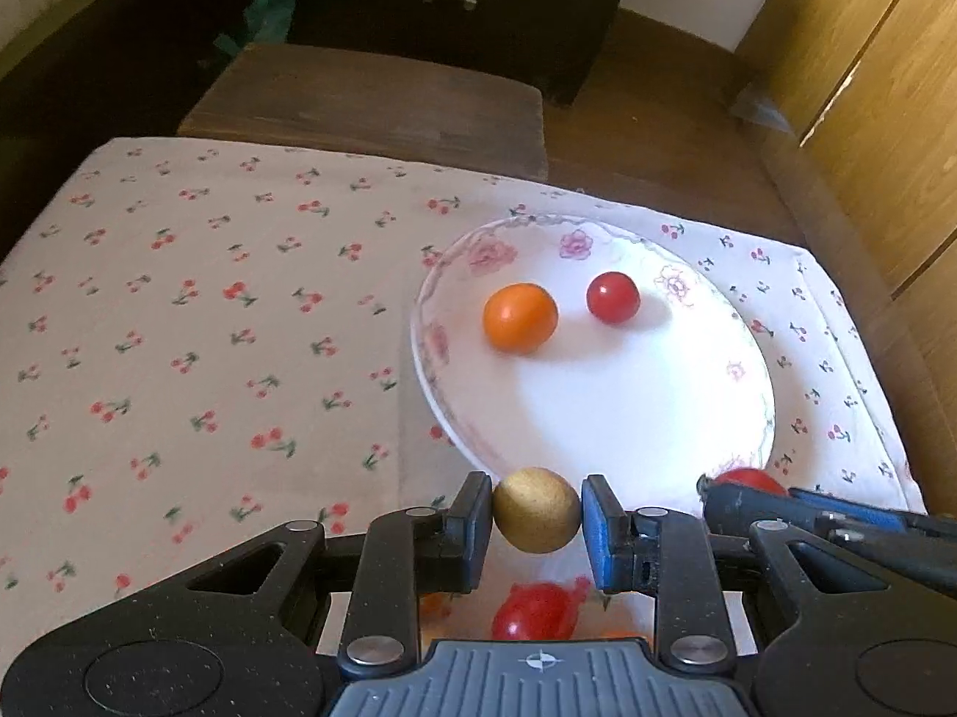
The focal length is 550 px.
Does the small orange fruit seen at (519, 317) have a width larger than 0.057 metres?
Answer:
No
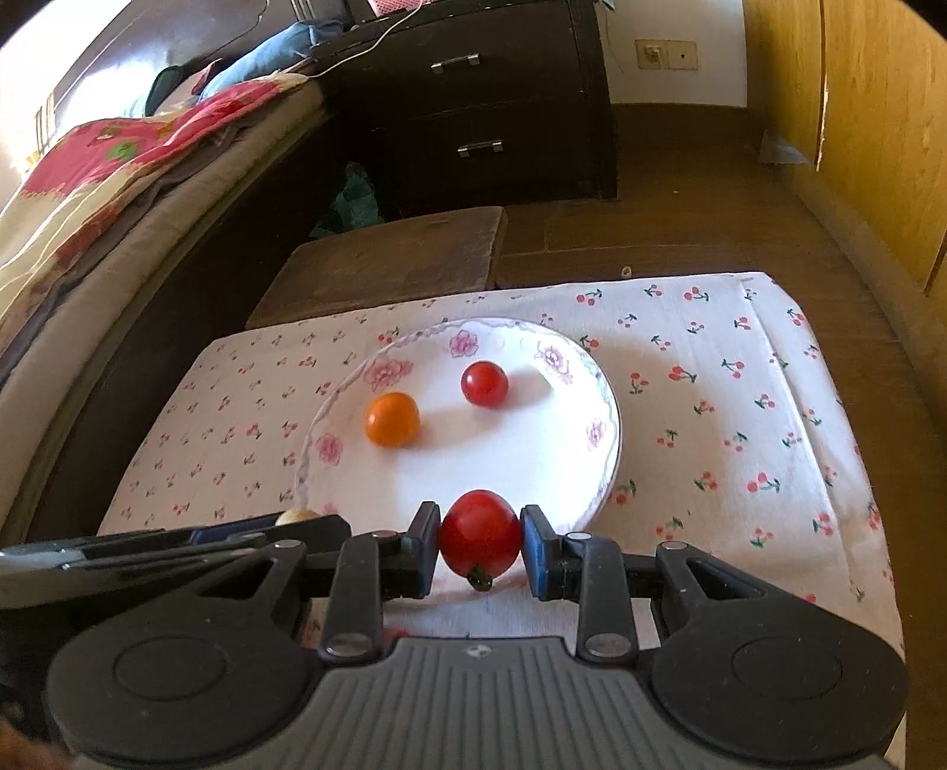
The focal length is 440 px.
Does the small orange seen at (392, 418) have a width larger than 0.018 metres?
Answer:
Yes
